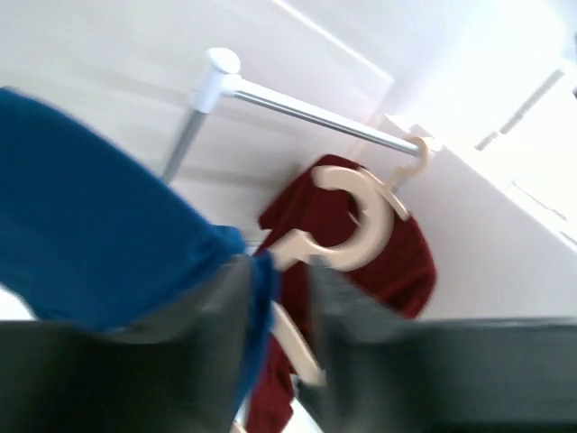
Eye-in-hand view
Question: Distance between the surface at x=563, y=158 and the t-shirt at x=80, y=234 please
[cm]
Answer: 174

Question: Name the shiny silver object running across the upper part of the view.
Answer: a metal rod of a rack

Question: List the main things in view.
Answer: A blue cloth, a dark red cloth, beige hangers, a metal rack and dark gripper fingers.

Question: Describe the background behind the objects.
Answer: plain white surfaces

